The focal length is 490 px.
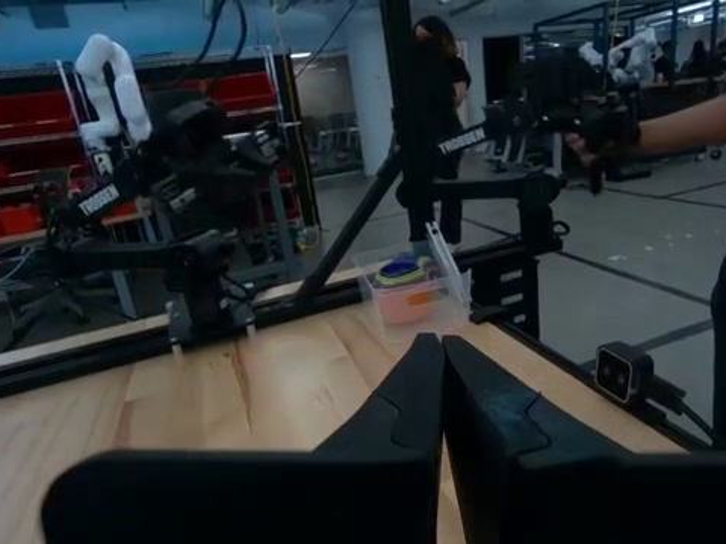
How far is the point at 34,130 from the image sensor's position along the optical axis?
3.829m

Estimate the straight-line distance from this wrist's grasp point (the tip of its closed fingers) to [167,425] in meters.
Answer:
0.530

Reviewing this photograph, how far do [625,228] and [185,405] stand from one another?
386.9 centimetres

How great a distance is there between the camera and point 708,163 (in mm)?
5149

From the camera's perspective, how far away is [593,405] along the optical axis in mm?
461

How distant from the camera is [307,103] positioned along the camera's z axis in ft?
16.830

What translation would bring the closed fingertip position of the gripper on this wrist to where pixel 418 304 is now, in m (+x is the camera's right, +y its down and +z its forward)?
(0.055, 0.023, 0.542)

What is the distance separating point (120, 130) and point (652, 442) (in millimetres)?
2644

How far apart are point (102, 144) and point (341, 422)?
2466 millimetres

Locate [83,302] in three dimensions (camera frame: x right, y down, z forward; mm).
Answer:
(-2086, 236, 3853)

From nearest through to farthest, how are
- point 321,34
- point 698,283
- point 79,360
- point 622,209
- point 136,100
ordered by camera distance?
point 79,360
point 136,100
point 698,283
point 622,209
point 321,34

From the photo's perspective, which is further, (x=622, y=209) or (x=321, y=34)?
(x=321, y=34)

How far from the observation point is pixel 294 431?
0.507 meters

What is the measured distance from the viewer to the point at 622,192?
15.678ft

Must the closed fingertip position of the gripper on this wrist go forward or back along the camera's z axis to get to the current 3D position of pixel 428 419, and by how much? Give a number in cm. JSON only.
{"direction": "back", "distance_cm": 4.2}

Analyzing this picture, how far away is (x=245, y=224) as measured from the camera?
3.686 m

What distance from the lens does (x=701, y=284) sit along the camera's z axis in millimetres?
2570

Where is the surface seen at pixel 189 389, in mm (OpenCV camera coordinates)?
(-215, 147, 630)

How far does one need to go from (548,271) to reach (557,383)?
2819 millimetres

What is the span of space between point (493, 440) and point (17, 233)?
127.82 inches

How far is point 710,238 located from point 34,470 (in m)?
3.895

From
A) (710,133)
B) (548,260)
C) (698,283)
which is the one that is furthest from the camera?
(548,260)

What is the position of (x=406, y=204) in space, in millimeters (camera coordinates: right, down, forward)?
(73, -111, 811)

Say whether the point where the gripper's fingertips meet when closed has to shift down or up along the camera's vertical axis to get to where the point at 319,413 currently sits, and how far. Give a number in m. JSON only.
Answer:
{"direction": "down", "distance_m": 0.132}

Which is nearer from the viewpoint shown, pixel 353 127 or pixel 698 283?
pixel 698 283

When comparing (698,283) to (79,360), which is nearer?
(79,360)

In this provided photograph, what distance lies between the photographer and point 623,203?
439.9 centimetres
